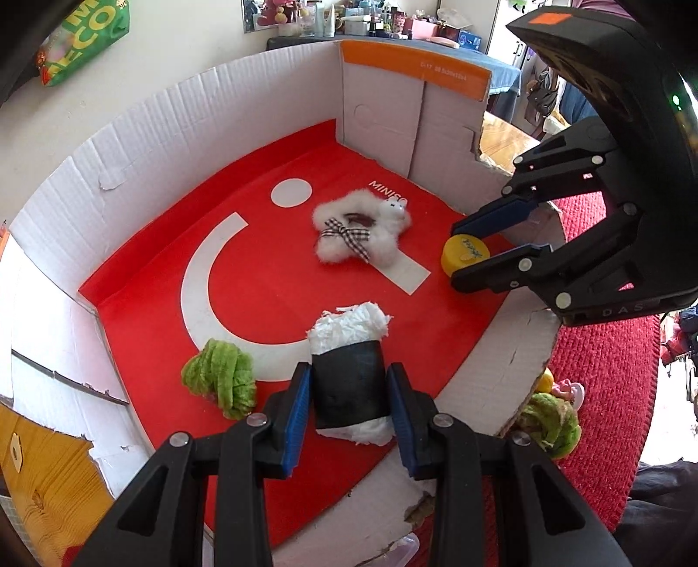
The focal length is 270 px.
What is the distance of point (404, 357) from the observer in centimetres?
13.3

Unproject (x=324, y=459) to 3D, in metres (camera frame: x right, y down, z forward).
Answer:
(-0.011, 0.072, 0.107)

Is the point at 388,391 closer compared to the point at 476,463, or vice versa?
the point at 476,463

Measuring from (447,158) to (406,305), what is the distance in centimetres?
11.7

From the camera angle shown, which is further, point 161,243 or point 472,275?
point 161,243

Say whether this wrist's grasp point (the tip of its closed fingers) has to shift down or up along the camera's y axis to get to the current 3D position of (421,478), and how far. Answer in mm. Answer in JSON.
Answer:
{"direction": "down", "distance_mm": 17}

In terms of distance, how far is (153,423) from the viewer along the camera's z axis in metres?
0.11

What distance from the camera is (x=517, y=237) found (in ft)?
0.53

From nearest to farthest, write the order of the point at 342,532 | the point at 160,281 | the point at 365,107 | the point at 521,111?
the point at 342,532
the point at 160,281
the point at 365,107
the point at 521,111

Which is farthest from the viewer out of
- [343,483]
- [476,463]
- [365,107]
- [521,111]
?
[521,111]

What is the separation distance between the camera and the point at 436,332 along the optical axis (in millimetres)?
139

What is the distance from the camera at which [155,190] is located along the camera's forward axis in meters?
0.13

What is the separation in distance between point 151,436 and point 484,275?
0.668 feet

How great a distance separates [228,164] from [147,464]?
192 millimetres

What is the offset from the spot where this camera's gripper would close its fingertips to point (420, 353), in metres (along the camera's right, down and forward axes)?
(0.037, -0.008, 0.003)

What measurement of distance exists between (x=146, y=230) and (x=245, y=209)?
0.254 feet

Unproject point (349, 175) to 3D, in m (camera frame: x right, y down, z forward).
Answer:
(0.000, -0.102, 0.200)

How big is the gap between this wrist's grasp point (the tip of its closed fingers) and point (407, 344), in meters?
0.03

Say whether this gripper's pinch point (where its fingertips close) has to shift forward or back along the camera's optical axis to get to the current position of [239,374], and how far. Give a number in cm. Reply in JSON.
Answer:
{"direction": "back", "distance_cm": 2.2}

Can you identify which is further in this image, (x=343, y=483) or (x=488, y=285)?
(x=488, y=285)

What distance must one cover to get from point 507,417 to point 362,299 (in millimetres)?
97

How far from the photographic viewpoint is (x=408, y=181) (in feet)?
0.65

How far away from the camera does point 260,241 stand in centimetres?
16.9

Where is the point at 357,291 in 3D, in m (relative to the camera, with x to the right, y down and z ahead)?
(0.005, -0.006, 0.152)

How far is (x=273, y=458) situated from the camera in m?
0.07

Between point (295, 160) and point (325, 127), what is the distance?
4.2cm

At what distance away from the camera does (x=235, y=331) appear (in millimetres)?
139
